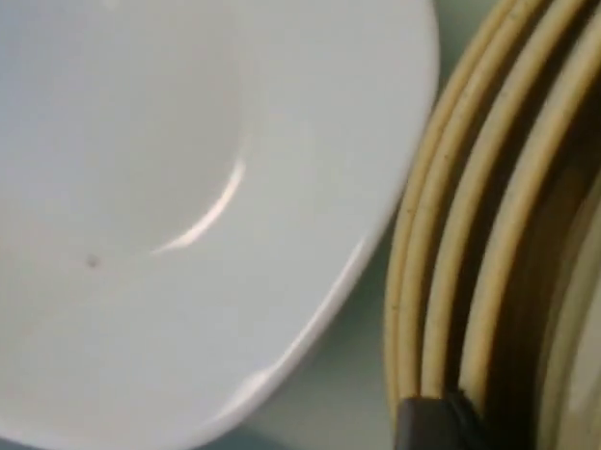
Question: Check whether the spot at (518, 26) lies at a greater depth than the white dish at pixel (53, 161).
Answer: no

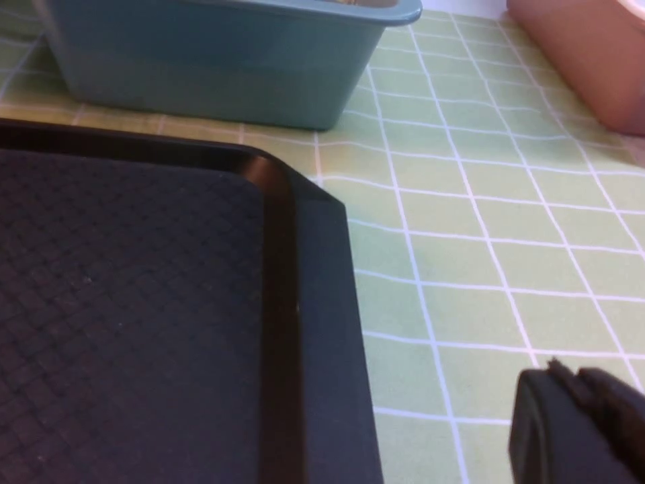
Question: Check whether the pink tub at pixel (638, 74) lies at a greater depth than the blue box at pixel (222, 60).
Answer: yes

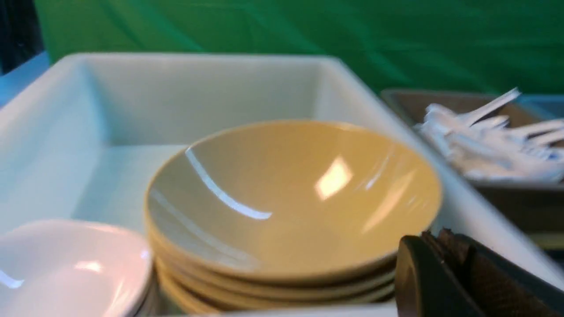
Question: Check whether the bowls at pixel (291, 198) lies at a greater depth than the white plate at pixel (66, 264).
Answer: yes

